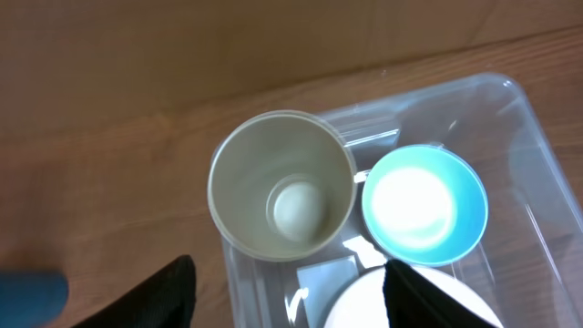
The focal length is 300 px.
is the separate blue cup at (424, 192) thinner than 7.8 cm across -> Nope.
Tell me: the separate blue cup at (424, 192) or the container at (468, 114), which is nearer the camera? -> The container.
